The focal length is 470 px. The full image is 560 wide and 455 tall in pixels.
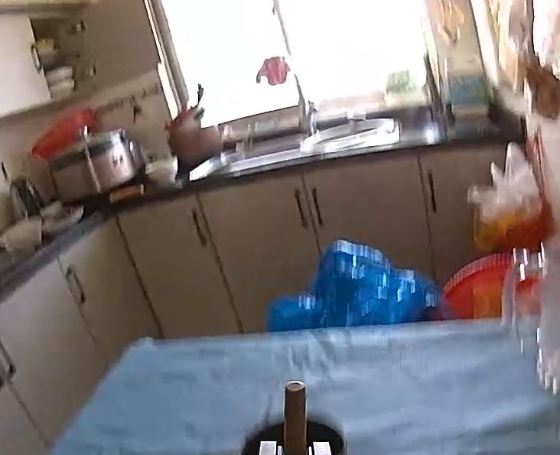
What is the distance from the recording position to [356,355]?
1.872 feet

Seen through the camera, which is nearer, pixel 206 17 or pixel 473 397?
pixel 473 397

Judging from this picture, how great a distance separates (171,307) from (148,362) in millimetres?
1180

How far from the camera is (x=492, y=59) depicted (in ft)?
4.755

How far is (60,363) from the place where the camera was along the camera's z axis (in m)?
1.305

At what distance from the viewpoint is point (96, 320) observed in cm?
151.5

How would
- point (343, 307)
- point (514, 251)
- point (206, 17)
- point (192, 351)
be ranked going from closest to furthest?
point (192, 351) < point (343, 307) < point (514, 251) < point (206, 17)

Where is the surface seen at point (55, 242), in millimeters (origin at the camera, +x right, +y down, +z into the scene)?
(-722, 21, 1401)

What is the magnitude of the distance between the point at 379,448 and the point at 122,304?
143.7 cm

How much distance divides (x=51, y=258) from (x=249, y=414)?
1.101 metres

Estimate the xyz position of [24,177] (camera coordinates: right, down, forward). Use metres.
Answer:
(-1.153, -0.284, 1.919)

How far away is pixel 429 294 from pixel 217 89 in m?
1.616

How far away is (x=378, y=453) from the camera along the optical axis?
410mm

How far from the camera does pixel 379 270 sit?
0.945m

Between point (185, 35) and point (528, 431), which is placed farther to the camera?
point (185, 35)

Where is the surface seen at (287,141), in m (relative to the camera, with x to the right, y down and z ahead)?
(0.028, -0.344, 1.858)

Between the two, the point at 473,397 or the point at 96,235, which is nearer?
the point at 473,397

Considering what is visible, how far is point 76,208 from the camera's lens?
1.669 meters

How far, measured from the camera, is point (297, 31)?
1.954 metres

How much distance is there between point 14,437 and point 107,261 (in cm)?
73.3

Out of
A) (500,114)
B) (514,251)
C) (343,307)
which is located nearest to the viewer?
(343,307)

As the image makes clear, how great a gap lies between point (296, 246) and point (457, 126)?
708 millimetres

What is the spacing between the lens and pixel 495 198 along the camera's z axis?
1.159 metres
